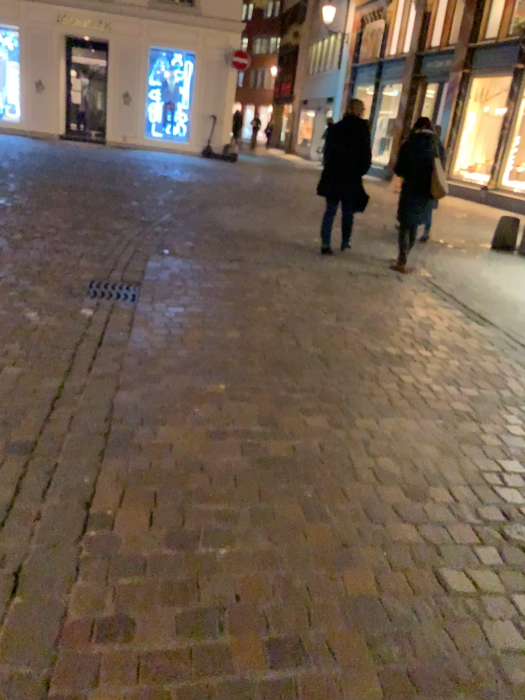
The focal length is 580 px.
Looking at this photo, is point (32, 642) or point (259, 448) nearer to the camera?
point (32, 642)

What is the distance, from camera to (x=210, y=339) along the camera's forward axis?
364cm

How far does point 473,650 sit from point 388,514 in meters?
0.60

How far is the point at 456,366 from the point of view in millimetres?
3701

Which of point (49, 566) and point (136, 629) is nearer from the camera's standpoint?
point (136, 629)

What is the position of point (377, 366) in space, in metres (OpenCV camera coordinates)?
(0.70, 0.14, 3.51)

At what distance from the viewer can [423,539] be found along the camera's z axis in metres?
2.05

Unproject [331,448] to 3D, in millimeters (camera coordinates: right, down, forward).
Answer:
(303, 464, 2557)

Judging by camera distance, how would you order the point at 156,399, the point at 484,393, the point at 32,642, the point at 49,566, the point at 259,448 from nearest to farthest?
the point at 32,642, the point at 49,566, the point at 259,448, the point at 156,399, the point at 484,393

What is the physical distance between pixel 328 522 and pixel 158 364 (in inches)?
58.9

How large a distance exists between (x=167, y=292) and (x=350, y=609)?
123 inches

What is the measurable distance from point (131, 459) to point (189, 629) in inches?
34.1

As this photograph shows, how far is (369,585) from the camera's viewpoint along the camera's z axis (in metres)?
1.79

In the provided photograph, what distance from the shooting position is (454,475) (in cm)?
246

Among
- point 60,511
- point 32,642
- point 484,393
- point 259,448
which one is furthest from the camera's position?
point 484,393

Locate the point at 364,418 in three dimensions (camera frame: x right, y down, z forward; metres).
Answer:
(0.50, 0.37, 2.86)

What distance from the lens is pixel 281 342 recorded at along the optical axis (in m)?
3.71

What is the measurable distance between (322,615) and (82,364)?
196cm

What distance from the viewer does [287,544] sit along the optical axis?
1942 mm

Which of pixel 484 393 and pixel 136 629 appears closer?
pixel 136 629

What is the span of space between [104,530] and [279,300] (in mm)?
2831

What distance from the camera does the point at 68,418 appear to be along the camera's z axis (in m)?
2.58

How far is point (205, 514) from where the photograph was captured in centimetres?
205
